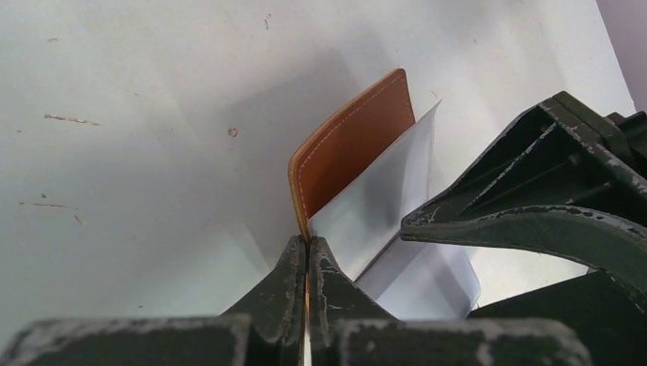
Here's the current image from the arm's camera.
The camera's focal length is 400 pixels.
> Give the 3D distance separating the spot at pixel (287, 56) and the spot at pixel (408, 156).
7.2 cm
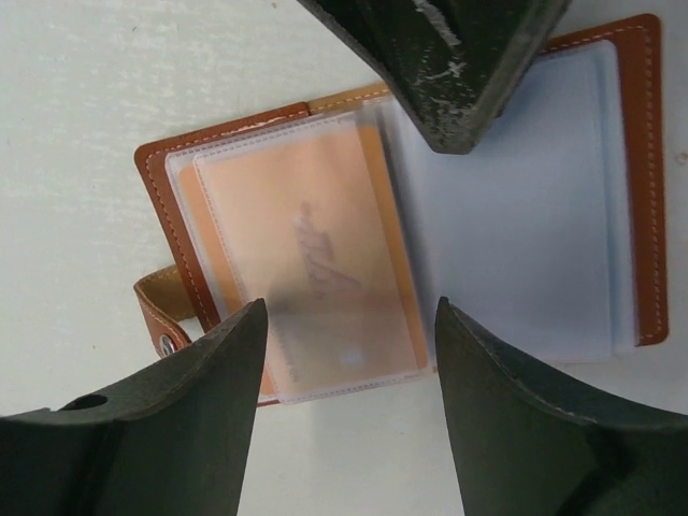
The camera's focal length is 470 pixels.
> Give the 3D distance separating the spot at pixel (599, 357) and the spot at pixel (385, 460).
9.3 cm
